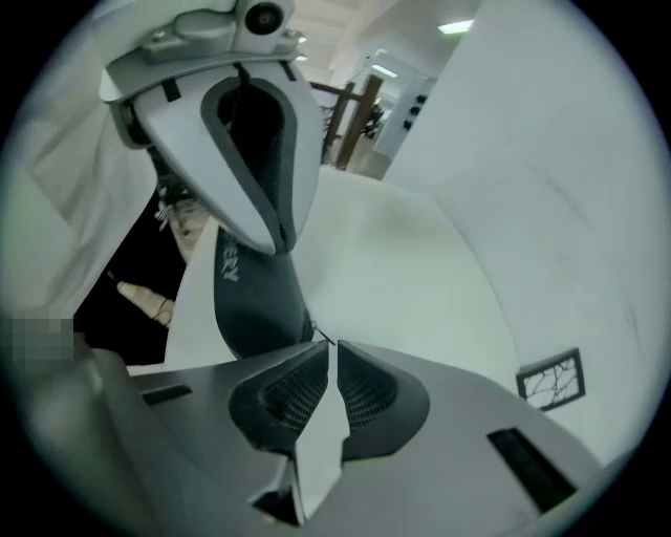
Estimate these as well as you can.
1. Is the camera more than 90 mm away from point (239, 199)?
no
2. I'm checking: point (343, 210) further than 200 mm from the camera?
yes
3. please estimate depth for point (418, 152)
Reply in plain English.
Seen from the camera, point (418, 152) lies at a depth of 539 mm.
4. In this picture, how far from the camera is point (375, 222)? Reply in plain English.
Relative to the camera, point (375, 222) sits at a depth of 307 mm.
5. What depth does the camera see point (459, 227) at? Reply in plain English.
Along the camera's viewing axis, point (459, 227) is 406 mm out.
